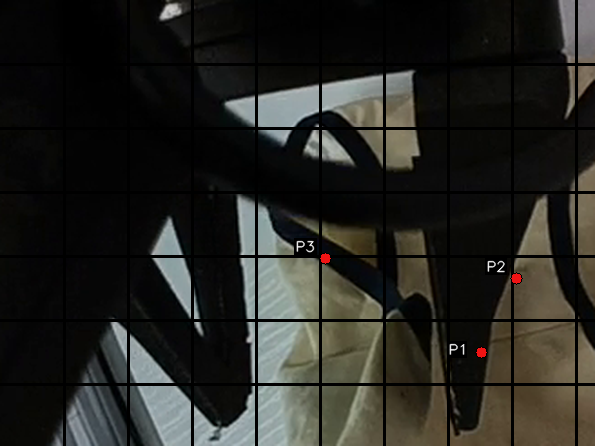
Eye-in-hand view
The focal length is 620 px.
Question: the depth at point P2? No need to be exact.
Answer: Approximately 21 centimetres.

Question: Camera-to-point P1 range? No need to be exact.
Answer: Around 11 centimetres.

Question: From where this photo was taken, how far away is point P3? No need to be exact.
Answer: Estimated at 21 centimetres.

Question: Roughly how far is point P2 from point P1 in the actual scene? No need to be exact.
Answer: Estimated: 11 centimetres.

